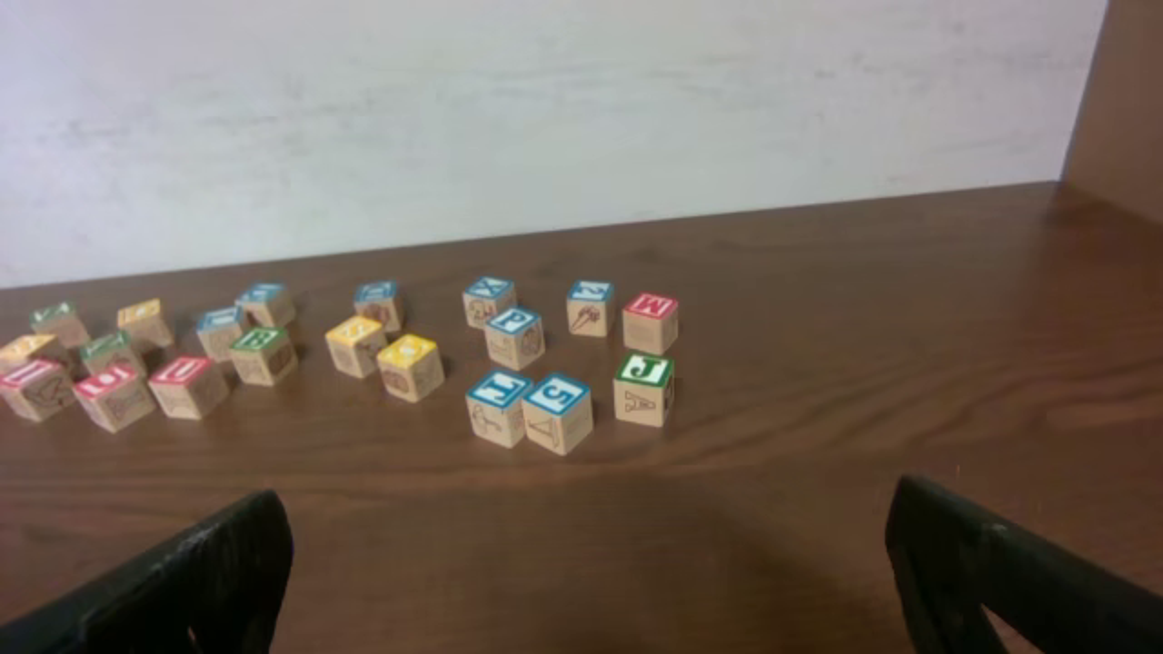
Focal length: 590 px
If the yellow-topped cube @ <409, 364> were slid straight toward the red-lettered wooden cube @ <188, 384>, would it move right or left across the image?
Left.

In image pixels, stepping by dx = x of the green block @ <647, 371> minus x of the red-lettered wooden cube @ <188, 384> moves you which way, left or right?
Right.

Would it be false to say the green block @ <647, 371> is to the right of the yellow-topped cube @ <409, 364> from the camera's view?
No.

